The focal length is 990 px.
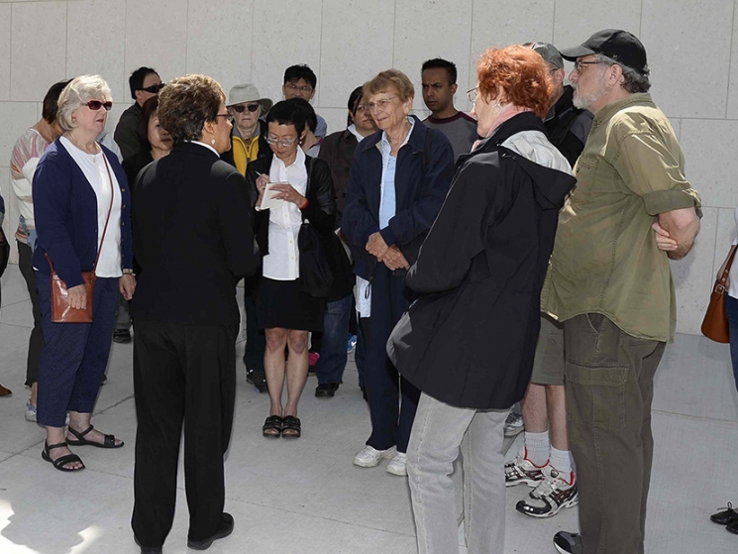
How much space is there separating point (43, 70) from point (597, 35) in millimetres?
7020

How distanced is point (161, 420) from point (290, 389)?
5.44 feet

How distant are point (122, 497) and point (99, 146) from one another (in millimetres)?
1575

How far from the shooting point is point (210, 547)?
3.80m

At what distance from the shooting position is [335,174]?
18.0ft

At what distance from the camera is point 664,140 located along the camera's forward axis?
130 inches

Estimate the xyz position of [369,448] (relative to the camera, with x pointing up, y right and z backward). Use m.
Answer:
(-0.83, 0.00, -4.82)

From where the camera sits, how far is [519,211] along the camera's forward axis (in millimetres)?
3040

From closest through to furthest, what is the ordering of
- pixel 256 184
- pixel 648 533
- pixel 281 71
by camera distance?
pixel 648 533, pixel 256 184, pixel 281 71

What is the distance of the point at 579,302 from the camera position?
350cm

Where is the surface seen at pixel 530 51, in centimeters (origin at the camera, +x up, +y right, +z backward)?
(73, 52, -323)

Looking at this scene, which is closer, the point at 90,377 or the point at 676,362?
the point at 90,377

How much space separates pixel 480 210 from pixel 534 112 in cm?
43

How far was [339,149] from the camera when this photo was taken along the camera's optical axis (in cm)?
554

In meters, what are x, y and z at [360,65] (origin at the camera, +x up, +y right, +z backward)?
(1.77, -0.08, -8.27)

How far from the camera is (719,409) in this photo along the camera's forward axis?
5.85 m

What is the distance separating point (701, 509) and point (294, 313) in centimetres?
205

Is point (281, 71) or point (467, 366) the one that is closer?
point (467, 366)

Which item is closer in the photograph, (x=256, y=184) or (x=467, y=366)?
(x=467, y=366)

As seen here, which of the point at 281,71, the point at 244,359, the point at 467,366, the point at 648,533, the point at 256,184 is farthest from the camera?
the point at 281,71

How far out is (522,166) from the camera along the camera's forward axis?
3.02 meters

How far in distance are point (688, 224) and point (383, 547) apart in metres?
1.68

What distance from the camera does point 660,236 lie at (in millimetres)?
3420
